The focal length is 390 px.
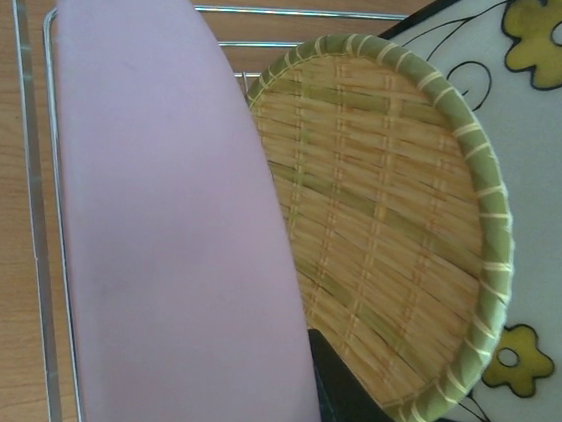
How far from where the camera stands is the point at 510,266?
0.117 meters

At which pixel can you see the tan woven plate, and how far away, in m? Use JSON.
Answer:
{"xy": [379, 230], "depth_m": 0.169}

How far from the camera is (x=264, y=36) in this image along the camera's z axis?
30.0 cm

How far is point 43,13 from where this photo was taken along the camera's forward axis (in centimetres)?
24.9

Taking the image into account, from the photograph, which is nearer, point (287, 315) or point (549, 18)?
point (287, 315)

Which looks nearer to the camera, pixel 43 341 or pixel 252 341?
pixel 252 341

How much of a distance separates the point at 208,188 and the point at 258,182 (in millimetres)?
12

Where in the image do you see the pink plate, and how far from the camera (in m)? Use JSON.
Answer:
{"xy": [169, 250], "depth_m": 0.066}

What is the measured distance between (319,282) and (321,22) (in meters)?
0.225

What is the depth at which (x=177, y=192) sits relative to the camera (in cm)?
7.0

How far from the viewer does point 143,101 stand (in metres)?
0.072

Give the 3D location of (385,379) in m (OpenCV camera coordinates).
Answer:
(0.042, 0.069, 0.159)

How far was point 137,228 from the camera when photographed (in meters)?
0.065

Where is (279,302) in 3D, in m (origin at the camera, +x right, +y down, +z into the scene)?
(0.000, 0.017, 0.075)

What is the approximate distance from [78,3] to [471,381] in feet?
0.488

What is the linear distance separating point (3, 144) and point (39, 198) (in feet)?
0.130

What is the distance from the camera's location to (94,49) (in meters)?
0.071

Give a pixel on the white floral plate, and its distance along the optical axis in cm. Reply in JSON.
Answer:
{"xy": [549, 172], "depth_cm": 17.3}

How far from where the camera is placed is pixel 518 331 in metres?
0.183

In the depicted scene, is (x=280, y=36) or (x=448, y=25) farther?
(x=280, y=36)
